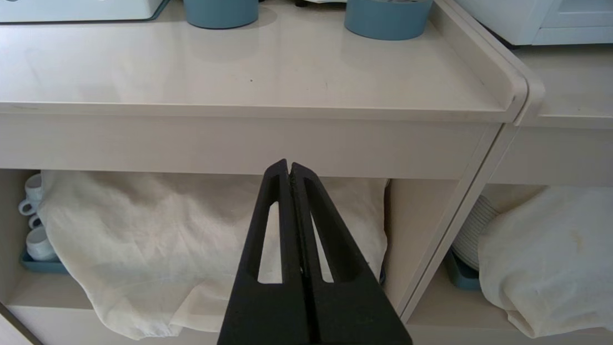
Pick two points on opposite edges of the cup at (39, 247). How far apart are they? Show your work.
True span ≈ 7.2 cm
Edges: (31, 230), (45, 260)
Span in pixels = sqrt((45 - 31)^2 + (260 - 230)^2) = 33 px
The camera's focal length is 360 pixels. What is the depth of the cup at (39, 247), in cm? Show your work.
Distance = focal length * true span / span in pixels = 360 * 7.2 / 33 = 78.5 cm
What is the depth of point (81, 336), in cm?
84.8
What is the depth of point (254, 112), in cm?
39.2
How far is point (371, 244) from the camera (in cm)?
69.9
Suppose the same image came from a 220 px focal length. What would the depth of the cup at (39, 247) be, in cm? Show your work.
Distance = focal length * true span / span in pixels = 220 * 7.2 / 33 = 48.0 cm
